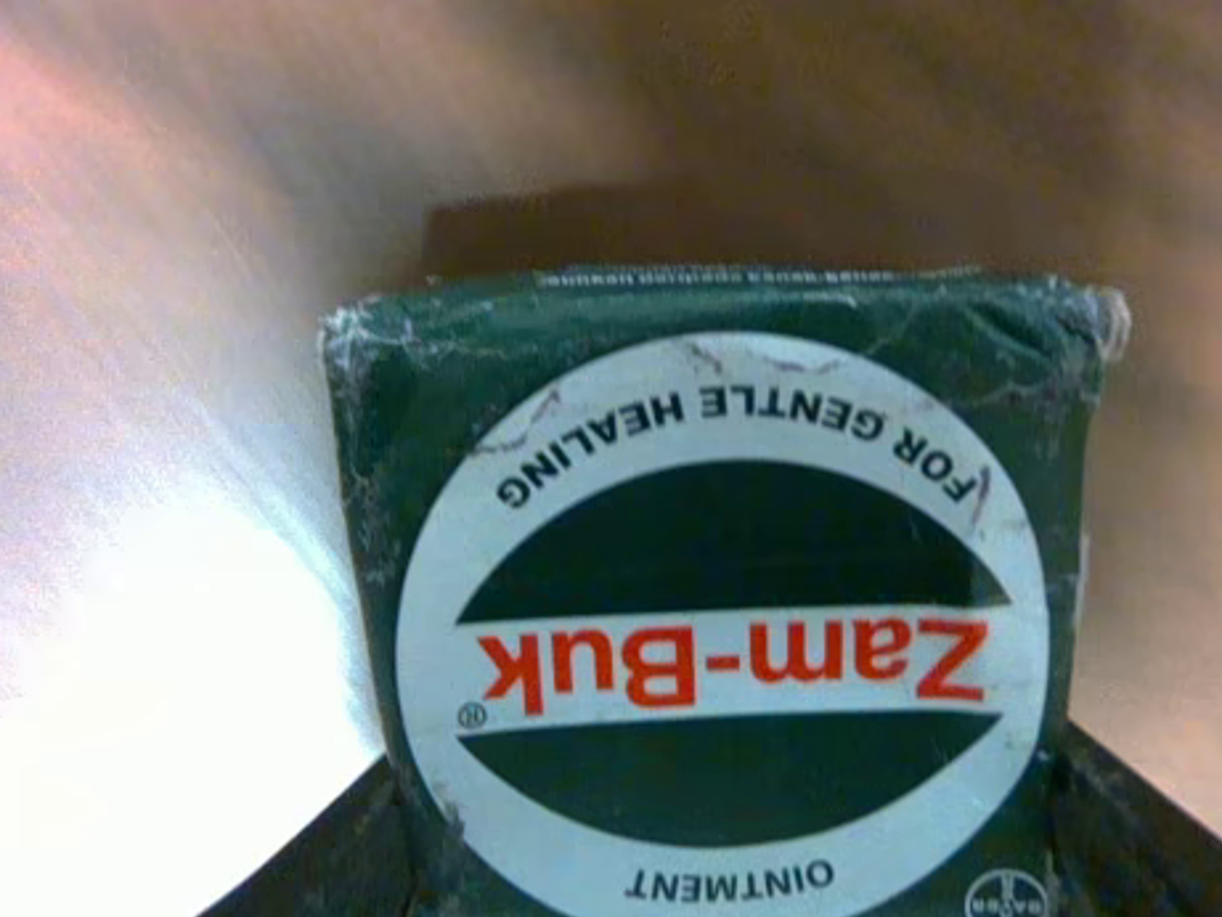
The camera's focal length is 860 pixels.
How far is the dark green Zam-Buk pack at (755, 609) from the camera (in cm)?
7.1
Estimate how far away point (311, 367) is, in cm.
8.9
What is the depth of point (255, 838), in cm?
10.0
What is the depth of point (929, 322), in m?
0.067
